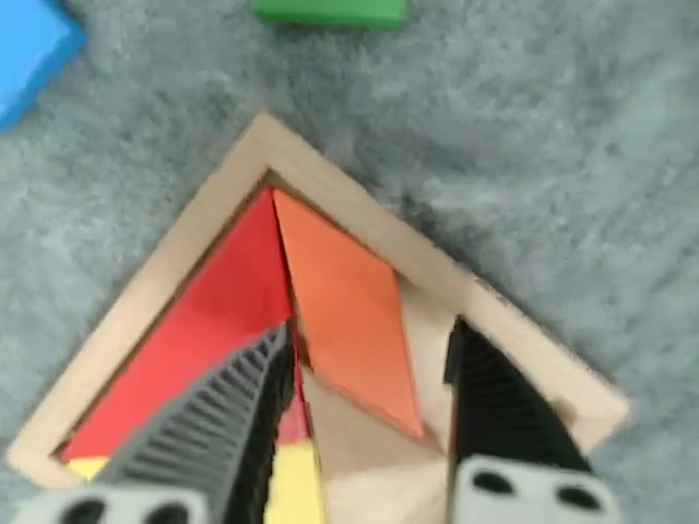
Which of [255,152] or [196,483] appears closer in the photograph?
[196,483]

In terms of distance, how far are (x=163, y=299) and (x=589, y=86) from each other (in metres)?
0.121

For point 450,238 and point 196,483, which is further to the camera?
point 450,238

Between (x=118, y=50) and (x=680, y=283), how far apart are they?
15.6 centimetres

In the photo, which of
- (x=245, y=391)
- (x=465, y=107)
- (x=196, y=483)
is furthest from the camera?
(x=465, y=107)

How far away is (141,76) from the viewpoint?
12.5 cm

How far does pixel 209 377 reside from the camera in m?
0.102

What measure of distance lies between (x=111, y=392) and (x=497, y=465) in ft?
0.347

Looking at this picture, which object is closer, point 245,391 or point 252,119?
point 245,391

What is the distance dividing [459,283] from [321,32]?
71mm

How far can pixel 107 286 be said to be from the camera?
0.450 ft

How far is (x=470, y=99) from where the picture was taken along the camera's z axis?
0.399ft

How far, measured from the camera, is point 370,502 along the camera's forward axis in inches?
5.61

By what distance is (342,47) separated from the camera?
12.0 centimetres

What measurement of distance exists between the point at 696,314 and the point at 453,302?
0.211 ft

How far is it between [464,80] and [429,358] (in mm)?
73

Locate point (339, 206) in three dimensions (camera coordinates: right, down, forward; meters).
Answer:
(-0.002, -0.015, 0.127)

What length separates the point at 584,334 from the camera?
0.134 meters

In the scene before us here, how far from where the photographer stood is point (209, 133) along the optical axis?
0.415 ft

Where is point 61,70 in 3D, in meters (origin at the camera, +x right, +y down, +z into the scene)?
(-0.072, -0.049, 0.125)

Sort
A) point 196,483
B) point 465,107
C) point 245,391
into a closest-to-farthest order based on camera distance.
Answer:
point 196,483 → point 245,391 → point 465,107

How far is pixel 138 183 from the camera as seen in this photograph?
0.428 feet

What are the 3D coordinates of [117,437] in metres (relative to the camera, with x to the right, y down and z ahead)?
(-0.064, 0.048, 0.138)
